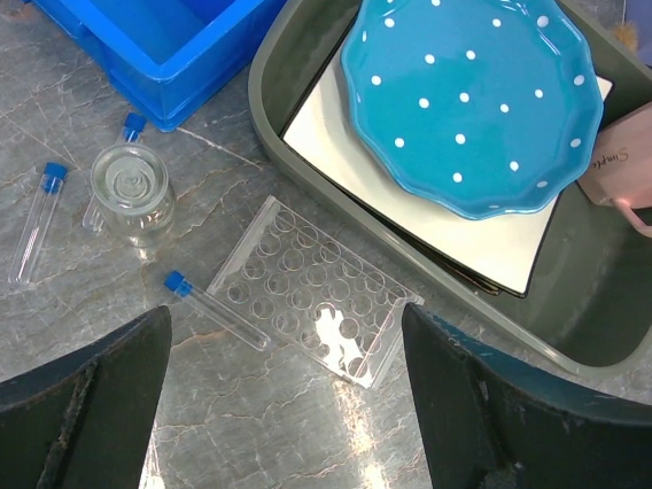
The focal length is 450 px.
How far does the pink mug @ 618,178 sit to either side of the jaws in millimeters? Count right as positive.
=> +263
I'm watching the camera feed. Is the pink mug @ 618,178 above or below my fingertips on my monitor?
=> above
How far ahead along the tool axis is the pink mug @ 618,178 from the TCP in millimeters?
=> 195
